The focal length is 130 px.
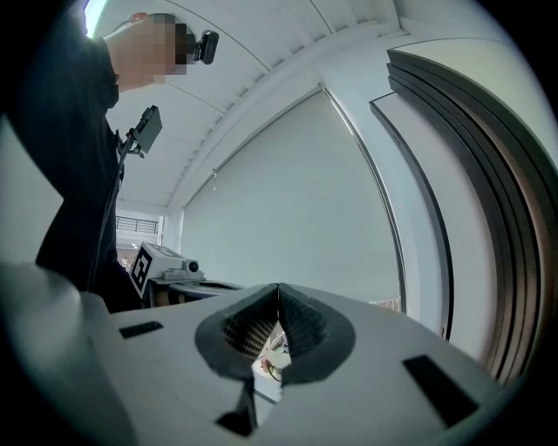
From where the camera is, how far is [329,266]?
76.8 centimetres

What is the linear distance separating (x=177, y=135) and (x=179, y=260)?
222.1cm

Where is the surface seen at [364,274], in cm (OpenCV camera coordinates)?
(48.1, 29.9, 63.6)

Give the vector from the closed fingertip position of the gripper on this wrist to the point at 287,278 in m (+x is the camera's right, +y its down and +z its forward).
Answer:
(0.067, 0.369, 0.829)

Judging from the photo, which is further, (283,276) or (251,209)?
(251,209)

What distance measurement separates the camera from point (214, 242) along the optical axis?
5.519ft

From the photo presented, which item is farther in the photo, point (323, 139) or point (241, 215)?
point (241, 215)

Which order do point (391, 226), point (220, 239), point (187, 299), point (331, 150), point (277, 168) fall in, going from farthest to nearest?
1. point (220, 239)
2. point (277, 168)
3. point (331, 150)
4. point (391, 226)
5. point (187, 299)

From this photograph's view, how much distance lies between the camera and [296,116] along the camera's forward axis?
3.470 feet

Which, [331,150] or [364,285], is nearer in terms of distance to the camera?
[364,285]

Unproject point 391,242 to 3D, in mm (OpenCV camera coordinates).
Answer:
(595, 111, 568)

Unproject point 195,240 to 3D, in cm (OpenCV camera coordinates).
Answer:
(-149.3, 34.4, 212.1)

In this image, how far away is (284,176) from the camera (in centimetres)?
105.8

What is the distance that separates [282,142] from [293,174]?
389 millimetres

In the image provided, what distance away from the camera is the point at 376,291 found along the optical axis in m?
0.58

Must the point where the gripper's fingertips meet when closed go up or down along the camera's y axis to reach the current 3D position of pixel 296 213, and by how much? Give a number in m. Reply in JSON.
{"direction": "up", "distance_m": 0.110}

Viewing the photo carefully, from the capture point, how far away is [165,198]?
9.177 ft

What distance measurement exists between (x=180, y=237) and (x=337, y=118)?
12.110 feet

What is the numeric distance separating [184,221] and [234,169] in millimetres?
2108

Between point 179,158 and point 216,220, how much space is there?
4.544 feet

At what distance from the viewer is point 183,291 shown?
12.4 centimetres

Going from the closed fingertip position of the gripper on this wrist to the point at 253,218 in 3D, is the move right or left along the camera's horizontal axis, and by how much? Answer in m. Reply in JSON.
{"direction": "left", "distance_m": 0.239}

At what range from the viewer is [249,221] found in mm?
1261

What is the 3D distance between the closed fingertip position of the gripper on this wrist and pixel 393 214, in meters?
0.74

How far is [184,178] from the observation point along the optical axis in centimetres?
222.0

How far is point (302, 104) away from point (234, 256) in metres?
1.71

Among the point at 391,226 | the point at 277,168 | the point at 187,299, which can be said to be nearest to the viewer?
the point at 187,299
